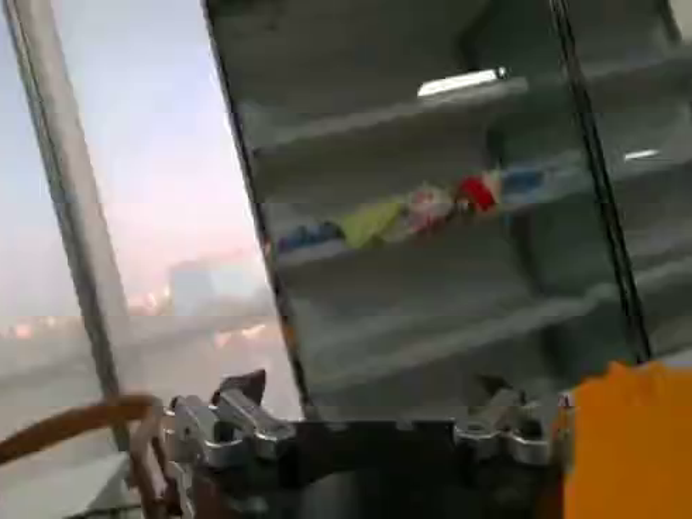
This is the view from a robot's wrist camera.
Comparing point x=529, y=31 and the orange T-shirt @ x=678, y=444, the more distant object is point x=529, y=31.
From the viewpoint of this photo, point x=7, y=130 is 1.72m away.
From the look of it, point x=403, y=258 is 1.69m from the camera.
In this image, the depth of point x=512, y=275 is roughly 1.76m.
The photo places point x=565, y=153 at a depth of 1.40m.
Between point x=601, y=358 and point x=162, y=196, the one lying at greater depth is point x=162, y=196.
